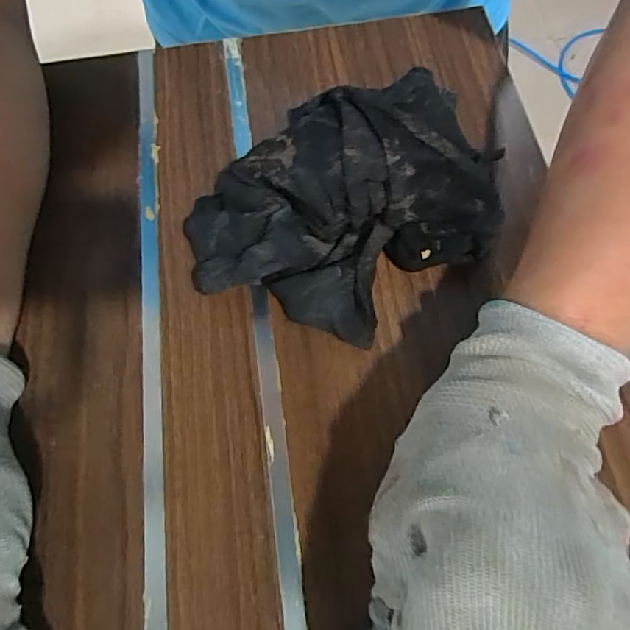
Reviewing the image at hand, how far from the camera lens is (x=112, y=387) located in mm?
230

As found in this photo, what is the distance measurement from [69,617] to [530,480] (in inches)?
6.59

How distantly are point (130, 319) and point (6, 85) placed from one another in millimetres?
121

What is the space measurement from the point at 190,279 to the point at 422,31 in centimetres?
20.1

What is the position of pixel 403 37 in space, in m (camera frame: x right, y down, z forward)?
(0.051, -0.161, 0.309)

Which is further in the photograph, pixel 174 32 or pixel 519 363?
pixel 174 32

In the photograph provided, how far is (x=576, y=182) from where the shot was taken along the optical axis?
20.2 cm

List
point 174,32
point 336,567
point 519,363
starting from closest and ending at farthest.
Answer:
point 519,363, point 336,567, point 174,32

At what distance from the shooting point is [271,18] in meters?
0.415

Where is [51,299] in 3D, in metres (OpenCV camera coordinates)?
(-0.122, -0.007, 0.248)

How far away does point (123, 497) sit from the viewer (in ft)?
0.691

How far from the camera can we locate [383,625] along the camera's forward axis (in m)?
0.167

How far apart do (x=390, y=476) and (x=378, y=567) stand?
0.029 meters

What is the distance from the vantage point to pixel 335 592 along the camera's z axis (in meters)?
0.195

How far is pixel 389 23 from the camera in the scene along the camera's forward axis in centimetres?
31.4

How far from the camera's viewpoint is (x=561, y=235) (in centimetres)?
19.4

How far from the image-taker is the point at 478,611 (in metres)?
0.128

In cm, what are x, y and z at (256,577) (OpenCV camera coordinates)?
(-2.2, 9.7, 19.7)

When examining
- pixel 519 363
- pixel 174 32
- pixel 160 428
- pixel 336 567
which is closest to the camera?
pixel 519 363

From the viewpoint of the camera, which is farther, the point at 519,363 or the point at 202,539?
the point at 202,539

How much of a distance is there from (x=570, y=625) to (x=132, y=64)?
0.325 m

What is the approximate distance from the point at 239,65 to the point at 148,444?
0.214 metres
